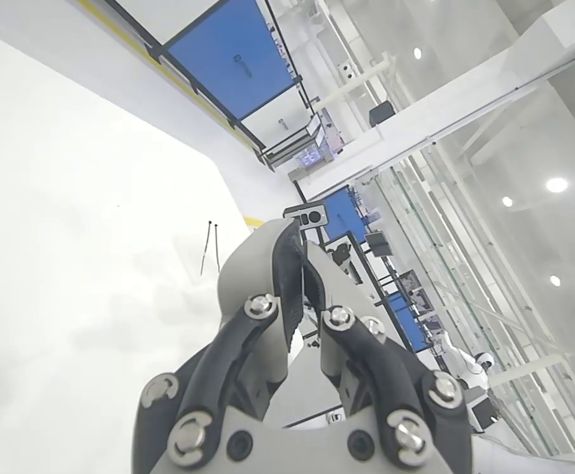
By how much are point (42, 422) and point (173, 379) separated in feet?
0.78

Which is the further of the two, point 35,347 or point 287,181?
point 287,181

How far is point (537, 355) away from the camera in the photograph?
3.85 meters

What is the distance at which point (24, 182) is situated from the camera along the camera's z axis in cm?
30.8

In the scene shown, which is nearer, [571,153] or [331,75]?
[571,153]

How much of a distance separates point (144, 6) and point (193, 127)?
0.80 m

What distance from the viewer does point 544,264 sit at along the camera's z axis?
340.6 cm

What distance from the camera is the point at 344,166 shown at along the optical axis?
4.00 meters

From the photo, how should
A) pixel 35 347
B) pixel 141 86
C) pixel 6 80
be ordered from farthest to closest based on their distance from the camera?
pixel 141 86
pixel 6 80
pixel 35 347

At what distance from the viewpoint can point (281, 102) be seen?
3334 mm

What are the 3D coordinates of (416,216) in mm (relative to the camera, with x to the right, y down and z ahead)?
(2126, -330, 4571)

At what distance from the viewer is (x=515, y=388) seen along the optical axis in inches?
151.75

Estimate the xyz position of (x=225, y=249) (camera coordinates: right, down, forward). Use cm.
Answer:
(-13.4, 2.9, 62.5)

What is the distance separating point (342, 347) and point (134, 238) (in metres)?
0.40

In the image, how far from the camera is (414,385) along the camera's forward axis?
0.07m

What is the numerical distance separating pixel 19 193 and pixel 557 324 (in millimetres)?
5169

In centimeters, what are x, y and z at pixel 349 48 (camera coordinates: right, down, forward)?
(96.0, -287.2, 434.7)

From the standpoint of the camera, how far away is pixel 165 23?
7.100ft

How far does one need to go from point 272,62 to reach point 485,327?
15.222 feet

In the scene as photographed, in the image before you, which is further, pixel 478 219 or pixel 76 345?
pixel 478 219

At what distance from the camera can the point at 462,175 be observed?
4.09m

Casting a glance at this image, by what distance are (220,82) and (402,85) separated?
276.3 cm

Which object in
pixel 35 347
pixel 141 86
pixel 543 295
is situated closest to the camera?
pixel 35 347
